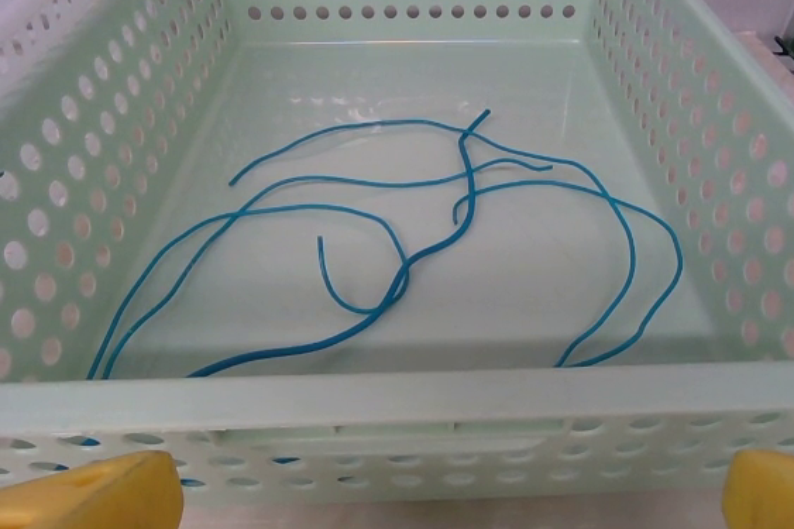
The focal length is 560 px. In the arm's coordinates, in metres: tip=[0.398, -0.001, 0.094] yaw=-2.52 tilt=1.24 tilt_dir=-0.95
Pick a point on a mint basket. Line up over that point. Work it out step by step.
Mint basket: at (452, 412)
Spot straight below the gripper: below the image
Offset right in the image: about -0.001 m
Offset up in the image: about 0.013 m
Image right, in the arm's axes = (cos(yaw), sin(yaw)) = (cos(-2.52), sin(-2.52)) = (-0.813, -0.582)
Image up, in the arm's axes = (-sin(yaw), cos(yaw)) = (0.582, -0.813)
Move = offset right * image right + offset up * image up = -0.001 * (-0.813, -0.582) + 0.013 * (0.582, -0.813) = (0.008, -0.010) m
Goal = tip + move = (0.398, -0.001) + (0.008, -0.010) = (0.406, -0.011) m
Distance to move = sqrt(0.008^2 + (-0.010)^2) = 0.013 m
Lined up already (within 0.02 m)? 0.013 < 0.02, so yes
